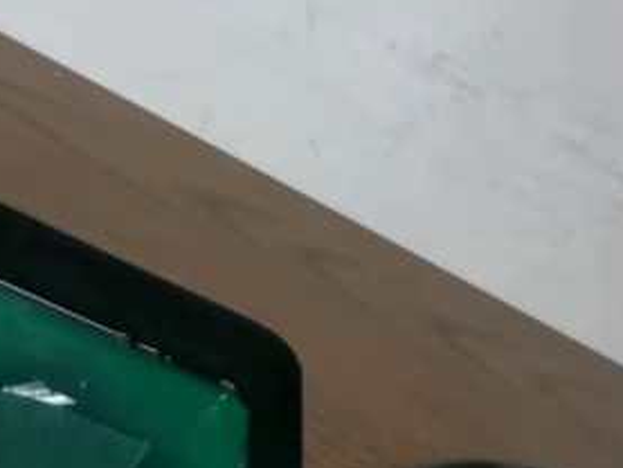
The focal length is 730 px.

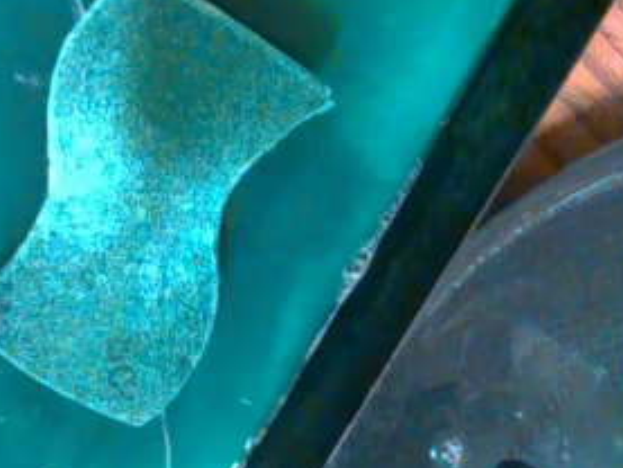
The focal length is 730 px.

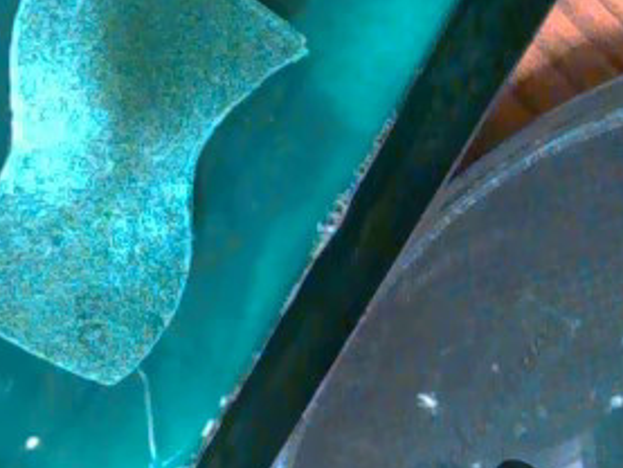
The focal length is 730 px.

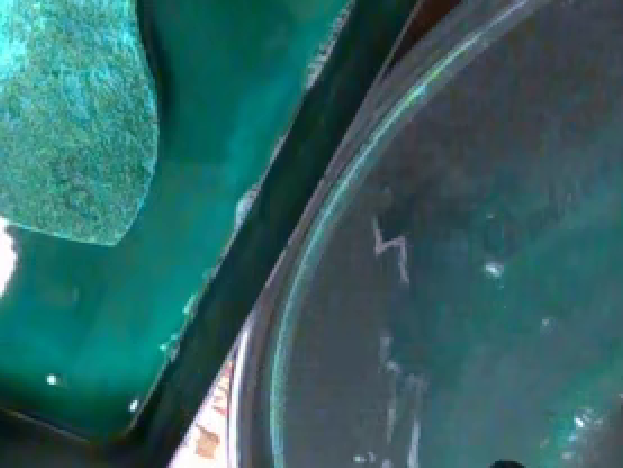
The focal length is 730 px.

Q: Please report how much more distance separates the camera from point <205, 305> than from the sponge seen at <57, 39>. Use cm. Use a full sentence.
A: Taking the sponge seen at <57, 39> as the reference, point <205, 305> is farther away by 5.4 centimetres.
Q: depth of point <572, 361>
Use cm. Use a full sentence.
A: From the viewpoint of this photo, point <572, 361> is 28.0 centimetres away.
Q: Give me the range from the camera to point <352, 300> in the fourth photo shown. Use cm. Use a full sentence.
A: The depth of point <352, 300> in the fourth photo shown is 25.6 centimetres.
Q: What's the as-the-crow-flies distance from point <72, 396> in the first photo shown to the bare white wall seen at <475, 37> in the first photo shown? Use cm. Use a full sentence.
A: The straight-line distance between point <72, 396> in the first photo shown and the bare white wall seen at <475, 37> in the first photo shown is 40.1 centimetres.
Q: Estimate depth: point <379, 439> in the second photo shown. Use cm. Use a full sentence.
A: The z-distance from the camera to point <379, 439> in the second photo shown is 25.8 centimetres.
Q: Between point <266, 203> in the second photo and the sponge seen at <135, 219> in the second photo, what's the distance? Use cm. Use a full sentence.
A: Taking depth into account, point <266, 203> in the second photo and the sponge seen at <135, 219> in the second photo are 4.1 centimetres apart.
